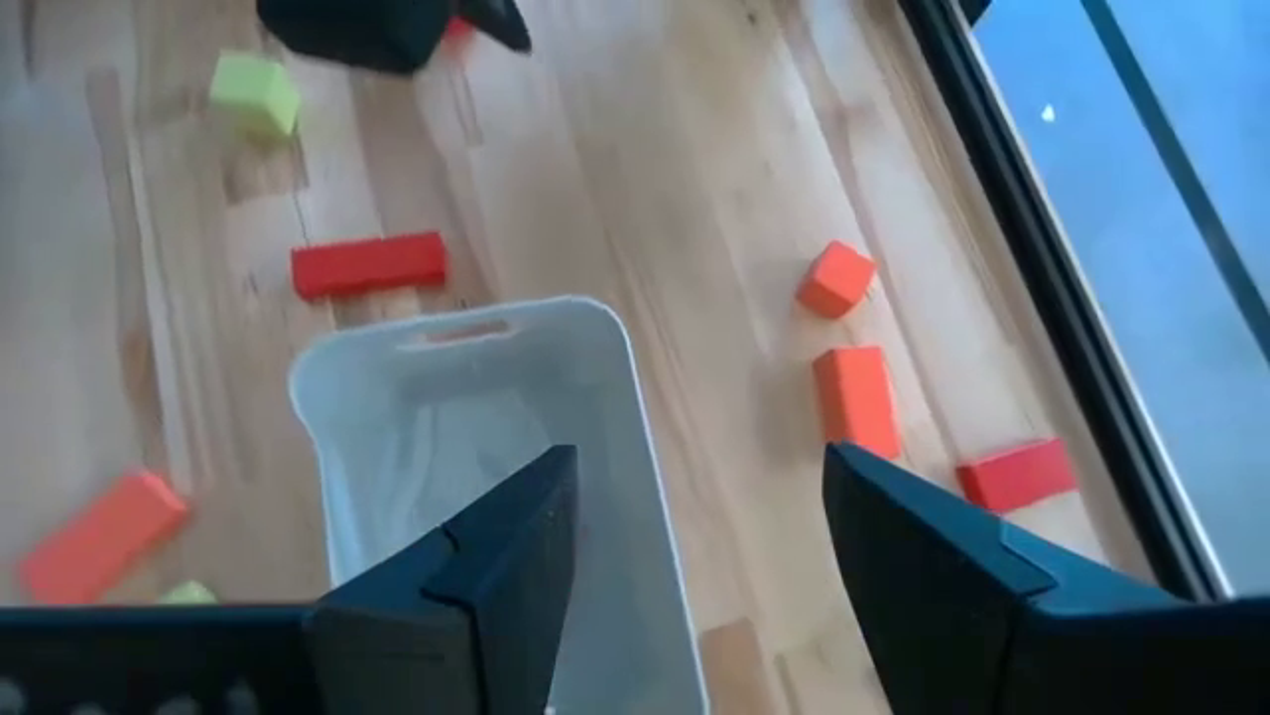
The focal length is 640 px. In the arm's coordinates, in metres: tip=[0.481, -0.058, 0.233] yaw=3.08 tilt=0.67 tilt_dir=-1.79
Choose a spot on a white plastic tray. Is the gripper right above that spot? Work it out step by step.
White plastic tray: at (439, 396)
Spot straight below the gripper: (614, 529)
Error right in the picture ≈ -0.092 m
Error up in the picture ≈ 0.065 m
Picture right, in the arm's axes = (cos(yaw), sin(yaw)) = (cos(3.08), sin(3.08)) = (-0.998, 0.062)
Picture up, in the arm's axes = (-sin(yaw), cos(yaw)) = (-0.062, -0.998)
Move = error right × picture right + error up × picture up = -0.092 × (-0.998, 0.062) + 0.065 × (-0.062, -0.998) = (0.088, -0.071) m
Goal = tip + move = (0.481, -0.058) + (0.088, -0.071) = (0.569, -0.129) m
Distance to move = √(0.088² + (-0.071)²) = 0.113 m
Lined up (within 0.02 m)? 0.113 ≥ 0.02, so no
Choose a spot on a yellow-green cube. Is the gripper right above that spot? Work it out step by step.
Yellow-green cube: at (253, 90)
Spot straight below the gripper: (614, 529)
Error right in the picture ≈ -0.197 m
Error up in the picture ≈ 0.220 m
Picture right, in the arm's axes = (cos(yaw), sin(yaw)) = (cos(3.08), sin(3.08)) = (-0.998, 0.062)
Picture up, in the arm's axes = (-sin(yaw), cos(yaw)) = (-0.062, -0.998)
Move = error right × picture right + error up × picture up = -0.197 × (-0.998, 0.062) + 0.220 × (-0.062, -0.998) = (0.183, -0.232) m
Goal = tip + move = (0.481, -0.058) + (0.183, -0.232) = (0.664, -0.290) m
Distance to move = √(0.183² + (-0.232)²) = 0.295 m
Lined up (within 0.02 m)? 0.295 ≥ 0.02, so no
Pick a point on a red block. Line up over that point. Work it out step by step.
Red block: at (399, 261)
Spot straight below the gripper: (614, 529)
Error right in the picture ≈ -0.118 m
Error up in the picture ≈ 0.136 m
Picture right, in the arm's axes = (cos(yaw), sin(yaw)) = (cos(3.08), sin(3.08)) = (-0.998, 0.062)
Picture up, in the arm's axes = (-sin(yaw), cos(yaw)) = (-0.062, -0.998)
Move = error right × picture right + error up × picture up = -0.118 × (-0.998, 0.062) + 0.136 × (-0.062, -0.998) = (0.109, -0.143) m
Goal = tip + move = (0.481, -0.058) + (0.109, -0.143) = (0.590, -0.201) m
Distance to move = √(0.109² + (-0.143)²) = 0.180 m
Already lined up (within 0.02 m)? 0.180 ≥ 0.02, so no
